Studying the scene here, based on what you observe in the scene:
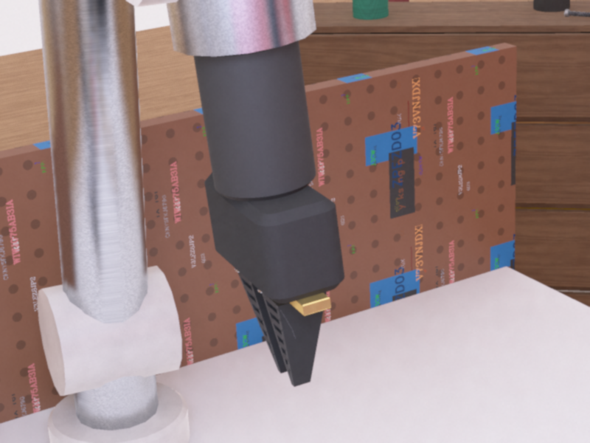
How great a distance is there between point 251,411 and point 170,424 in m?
0.109

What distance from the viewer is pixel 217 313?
1.386 metres

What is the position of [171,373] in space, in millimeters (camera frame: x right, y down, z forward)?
(-122, 150, 1371)

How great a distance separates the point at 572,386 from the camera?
1307mm

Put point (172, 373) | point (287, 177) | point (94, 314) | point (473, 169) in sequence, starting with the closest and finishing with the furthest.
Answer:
point (287, 177) → point (94, 314) → point (172, 373) → point (473, 169)

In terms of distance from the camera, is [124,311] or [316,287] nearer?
[316,287]

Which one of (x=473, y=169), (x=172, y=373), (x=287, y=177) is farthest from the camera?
(x=473, y=169)

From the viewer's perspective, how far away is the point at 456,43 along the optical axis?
2.230 metres

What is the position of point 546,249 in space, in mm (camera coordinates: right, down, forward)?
(421, 48, 2332)

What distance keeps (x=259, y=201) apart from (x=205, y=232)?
0.656 metres

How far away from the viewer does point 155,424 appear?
120.7cm

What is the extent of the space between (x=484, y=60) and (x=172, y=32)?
83.7 centimetres

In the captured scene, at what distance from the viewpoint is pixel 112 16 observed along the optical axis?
103.5cm

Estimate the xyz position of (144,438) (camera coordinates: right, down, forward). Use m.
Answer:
(-0.129, 0.185, 1.188)

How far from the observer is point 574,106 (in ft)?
7.326

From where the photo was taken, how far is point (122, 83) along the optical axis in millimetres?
1066

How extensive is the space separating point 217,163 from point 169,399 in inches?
22.97

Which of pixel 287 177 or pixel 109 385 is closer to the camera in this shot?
pixel 287 177

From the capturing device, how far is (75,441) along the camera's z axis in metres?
1.189

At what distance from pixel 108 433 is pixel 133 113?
0.290 metres

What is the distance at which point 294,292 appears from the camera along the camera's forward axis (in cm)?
69.2

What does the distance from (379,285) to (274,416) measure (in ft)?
0.840

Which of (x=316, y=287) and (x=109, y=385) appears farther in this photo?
(x=109, y=385)
